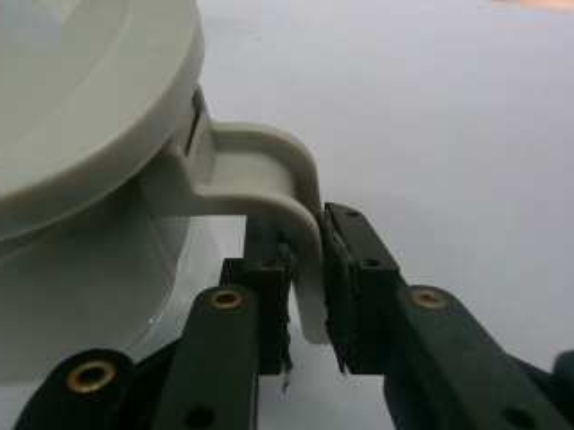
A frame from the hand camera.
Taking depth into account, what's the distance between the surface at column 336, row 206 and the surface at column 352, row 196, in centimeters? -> 8.8
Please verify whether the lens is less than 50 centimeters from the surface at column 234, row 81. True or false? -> true
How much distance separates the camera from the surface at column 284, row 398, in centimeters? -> 13.4
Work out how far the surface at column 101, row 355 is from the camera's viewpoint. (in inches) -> 2.3
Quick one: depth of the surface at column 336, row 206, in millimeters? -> 110
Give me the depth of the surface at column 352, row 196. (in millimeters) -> 196
